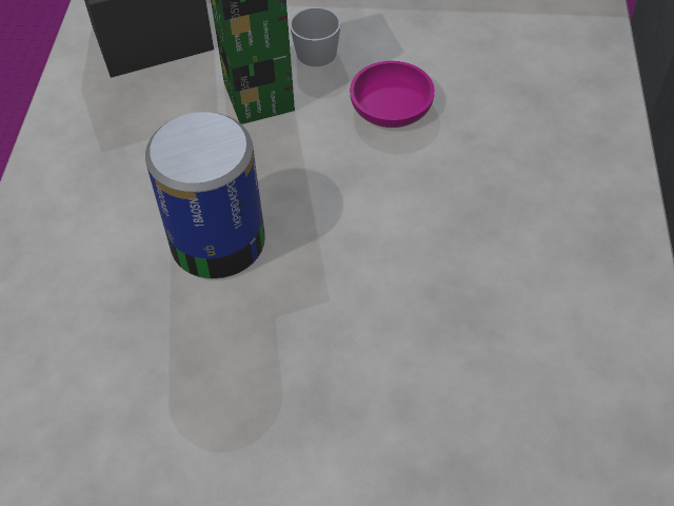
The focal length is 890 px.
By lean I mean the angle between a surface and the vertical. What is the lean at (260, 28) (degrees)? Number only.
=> 0
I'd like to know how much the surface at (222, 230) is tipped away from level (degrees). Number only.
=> 90
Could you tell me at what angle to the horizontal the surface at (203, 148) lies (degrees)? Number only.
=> 0
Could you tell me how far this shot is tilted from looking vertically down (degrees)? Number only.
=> 36
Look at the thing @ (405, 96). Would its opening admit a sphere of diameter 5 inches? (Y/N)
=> N
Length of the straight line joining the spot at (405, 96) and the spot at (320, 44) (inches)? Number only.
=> 3
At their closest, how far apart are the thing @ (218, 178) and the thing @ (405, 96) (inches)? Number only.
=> 5
